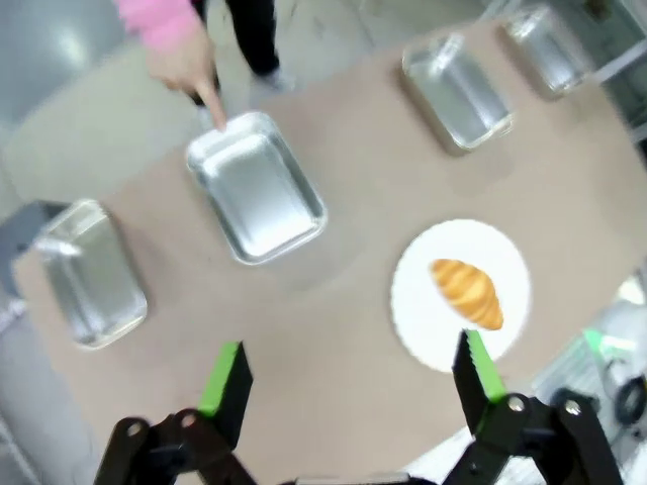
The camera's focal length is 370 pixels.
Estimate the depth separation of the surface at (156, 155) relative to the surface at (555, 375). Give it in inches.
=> Something like 29.6 in.
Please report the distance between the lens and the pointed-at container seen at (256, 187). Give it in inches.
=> Approximately 19.9 in.
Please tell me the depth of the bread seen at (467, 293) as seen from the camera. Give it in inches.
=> It's 18.7 in away.
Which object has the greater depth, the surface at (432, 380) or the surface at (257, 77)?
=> It's the surface at (257, 77).
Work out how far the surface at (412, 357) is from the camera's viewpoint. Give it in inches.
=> Close to 19.9 in.
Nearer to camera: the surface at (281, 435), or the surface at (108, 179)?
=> The nearer one is the surface at (281, 435).
